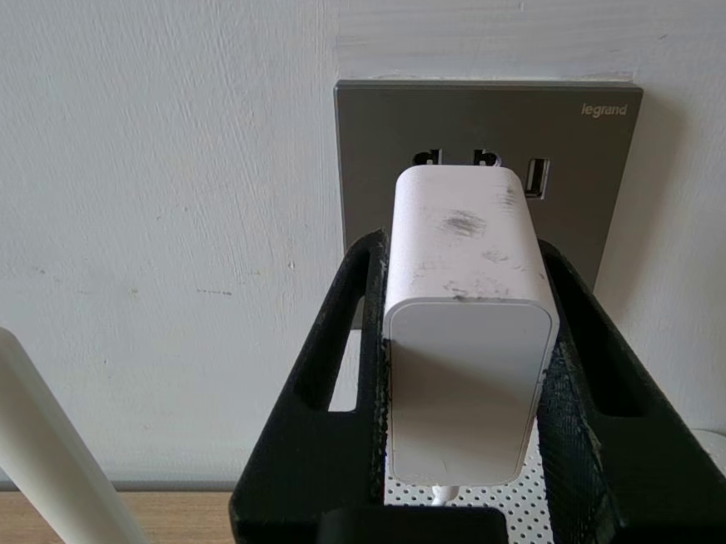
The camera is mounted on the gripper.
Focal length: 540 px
[INFO] the wall socket at pixel (607, 185) camera depth: 15.8 cm
[INFO] the point at (268, 309) distance from lens: 20.1 cm
[INFO] farther one between the point at (192, 253) and the point at (417, 48): The point at (192, 253)
